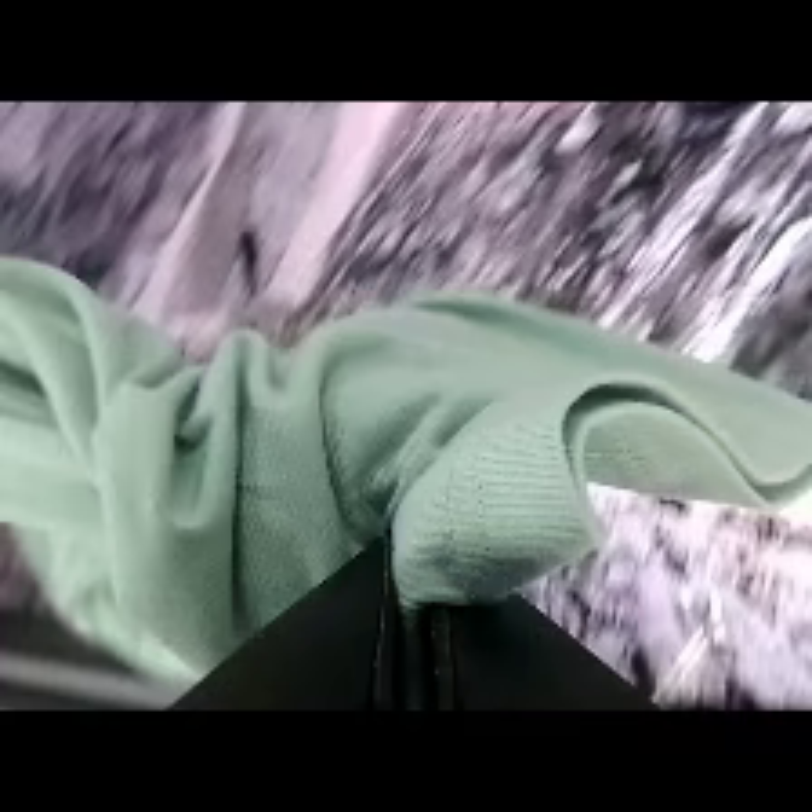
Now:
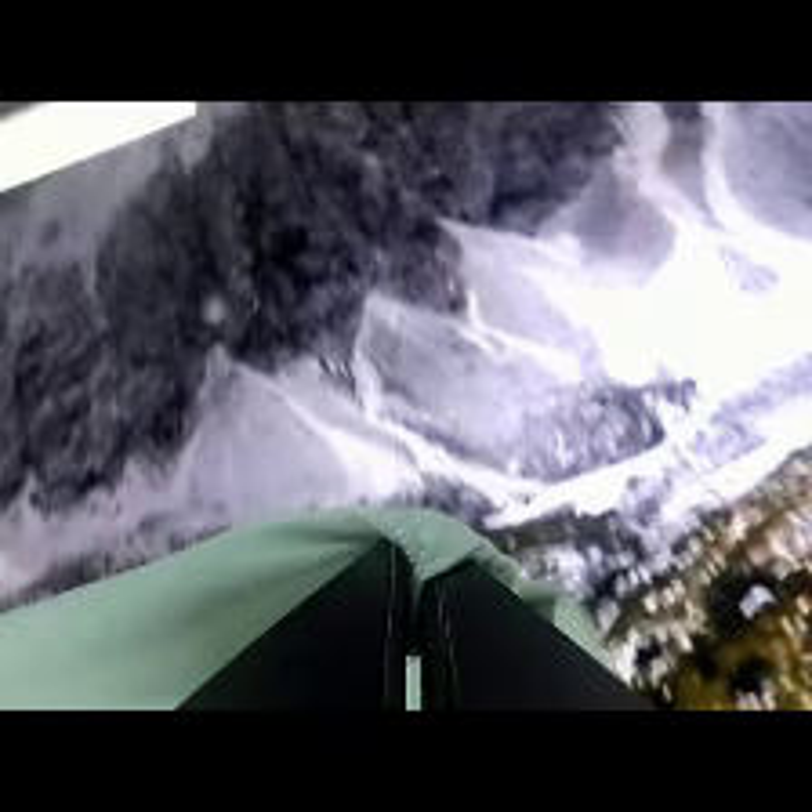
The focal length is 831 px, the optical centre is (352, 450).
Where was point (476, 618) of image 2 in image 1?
on the gripper
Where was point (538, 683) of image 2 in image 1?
on the gripper
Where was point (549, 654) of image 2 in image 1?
on the gripper
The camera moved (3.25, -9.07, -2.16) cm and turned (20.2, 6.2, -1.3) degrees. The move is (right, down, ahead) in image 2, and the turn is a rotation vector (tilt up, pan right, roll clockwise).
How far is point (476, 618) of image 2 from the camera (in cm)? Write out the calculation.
In image 1: it moves with the camera, so can't triangulate
Depth ≈ 13.2 cm
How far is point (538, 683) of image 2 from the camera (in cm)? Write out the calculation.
In image 1: it moves with the camera, so can't triangulate
Depth ≈ 10.9 cm
